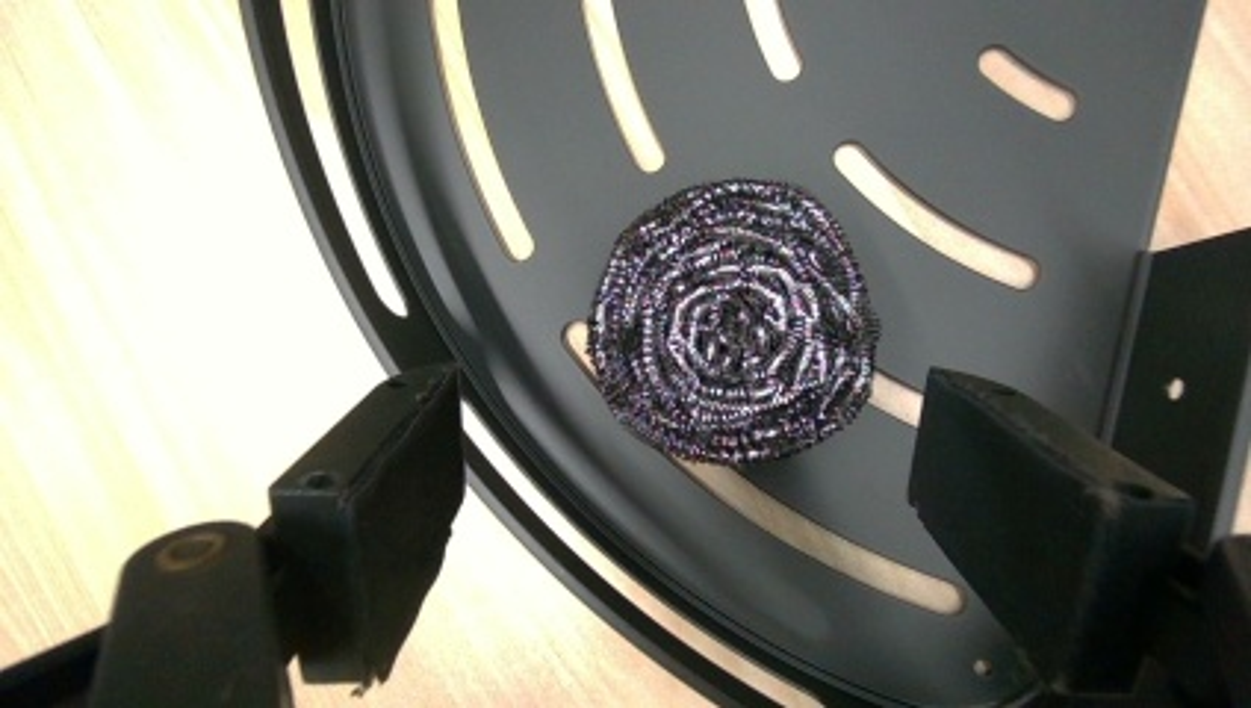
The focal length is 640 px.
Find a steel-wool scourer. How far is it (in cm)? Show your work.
Location: (733, 317)
Edge pixels: (682, 193), (774, 458)
Apparent size = √((774 - 682)² + (458 - 193)²) = 281 px
Real size ≈ 5.5 cm
Depth = focal length · real size / apparent size = 640 · 5.5 / 281 = 12.5 cm
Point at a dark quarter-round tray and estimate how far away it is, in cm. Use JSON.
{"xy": [913, 89], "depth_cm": 15.4}
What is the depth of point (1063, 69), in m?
0.15
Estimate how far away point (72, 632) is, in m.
0.18
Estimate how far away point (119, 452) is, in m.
0.18
